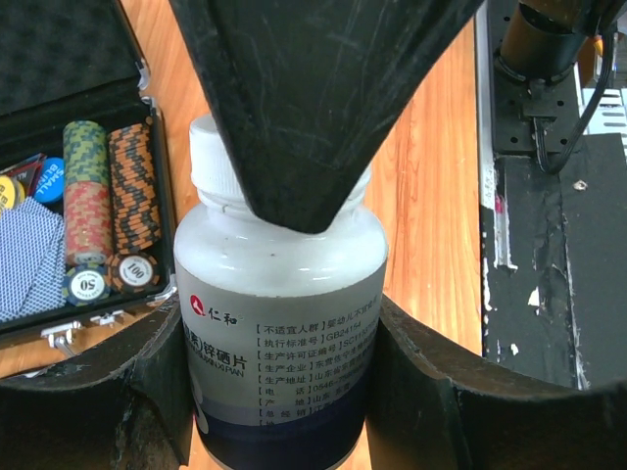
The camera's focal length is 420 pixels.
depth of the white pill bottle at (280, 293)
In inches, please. Approximately 3 inches.
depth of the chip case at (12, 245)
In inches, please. Approximately 14 inches.
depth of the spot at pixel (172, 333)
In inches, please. Approximately 4 inches.
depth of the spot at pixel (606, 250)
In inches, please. Approximately 14 inches.
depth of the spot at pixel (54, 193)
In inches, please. Approximately 15 inches.
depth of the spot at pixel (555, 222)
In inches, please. Approximately 14 inches.
